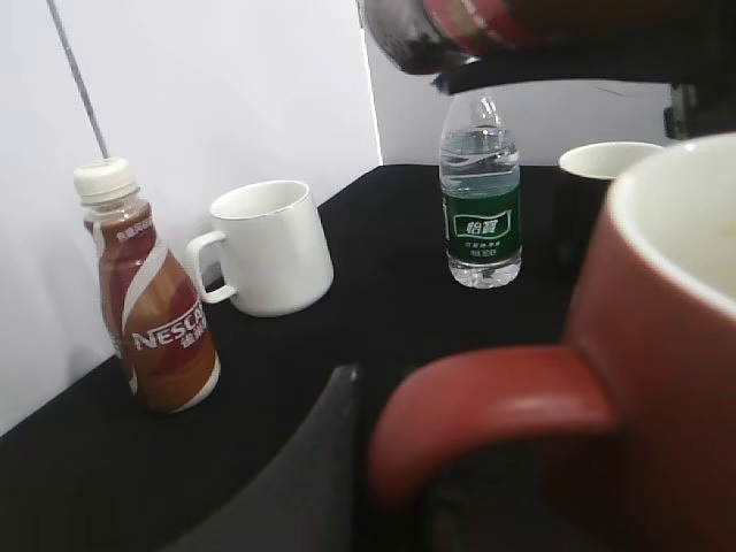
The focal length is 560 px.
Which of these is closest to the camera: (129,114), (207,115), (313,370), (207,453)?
(207,453)

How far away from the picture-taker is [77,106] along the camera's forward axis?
412 mm

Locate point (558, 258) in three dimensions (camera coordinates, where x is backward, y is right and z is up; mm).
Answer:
(-464, 155, -1)

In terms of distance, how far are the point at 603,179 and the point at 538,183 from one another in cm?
25.0

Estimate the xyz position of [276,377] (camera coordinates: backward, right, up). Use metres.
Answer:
(-0.388, -0.063, -0.083)

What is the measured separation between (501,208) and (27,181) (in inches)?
13.12

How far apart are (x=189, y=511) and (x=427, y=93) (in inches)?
23.97

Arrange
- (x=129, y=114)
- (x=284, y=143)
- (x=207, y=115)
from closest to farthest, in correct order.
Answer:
1. (x=129, y=114)
2. (x=207, y=115)
3. (x=284, y=143)

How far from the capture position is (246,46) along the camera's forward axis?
0.564 m

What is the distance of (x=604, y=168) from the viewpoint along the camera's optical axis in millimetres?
452

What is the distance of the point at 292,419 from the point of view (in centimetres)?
34.7

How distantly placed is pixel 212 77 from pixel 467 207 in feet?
0.890

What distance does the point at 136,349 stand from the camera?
1.144ft

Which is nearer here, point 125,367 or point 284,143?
point 125,367

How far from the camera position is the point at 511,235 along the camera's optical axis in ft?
1.439

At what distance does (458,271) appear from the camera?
1.519 feet

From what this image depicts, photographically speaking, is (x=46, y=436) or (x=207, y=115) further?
(x=207, y=115)

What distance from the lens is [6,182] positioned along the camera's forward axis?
37.2 centimetres

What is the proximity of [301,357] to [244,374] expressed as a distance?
41mm

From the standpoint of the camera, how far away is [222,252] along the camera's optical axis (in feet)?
1.501

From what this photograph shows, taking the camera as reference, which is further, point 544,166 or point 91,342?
point 544,166

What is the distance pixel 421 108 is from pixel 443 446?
0.741m

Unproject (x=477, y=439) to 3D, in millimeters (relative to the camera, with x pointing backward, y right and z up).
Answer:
(-72, 14, -23)
